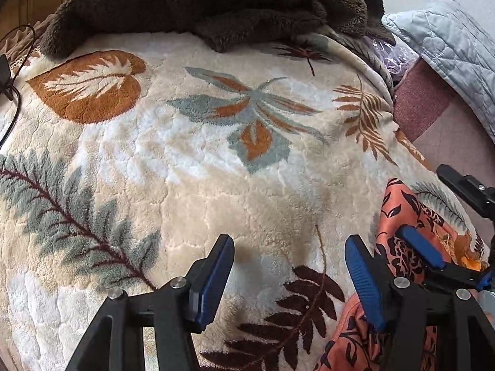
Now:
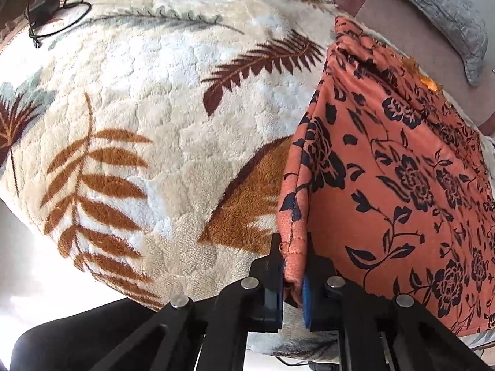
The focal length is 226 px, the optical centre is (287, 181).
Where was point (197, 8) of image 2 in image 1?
[127, 195]
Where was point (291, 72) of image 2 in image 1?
out of view
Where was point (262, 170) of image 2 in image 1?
out of view
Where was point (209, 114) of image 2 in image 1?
out of view
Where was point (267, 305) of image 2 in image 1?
on the gripper
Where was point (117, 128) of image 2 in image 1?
out of view
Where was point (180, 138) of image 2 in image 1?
out of view
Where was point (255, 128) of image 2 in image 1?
out of view
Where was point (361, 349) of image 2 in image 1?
on the gripper
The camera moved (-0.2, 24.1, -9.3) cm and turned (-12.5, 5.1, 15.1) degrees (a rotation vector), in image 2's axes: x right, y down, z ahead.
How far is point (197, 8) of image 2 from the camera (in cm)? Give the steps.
Same point in image 1: (127, 195)
Lens distortion: too large to triangulate
Depth ~ 21.4 cm
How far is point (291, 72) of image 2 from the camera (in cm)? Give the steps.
Same point in image 1: out of view, so can't triangulate
Depth ~ 22.4 cm
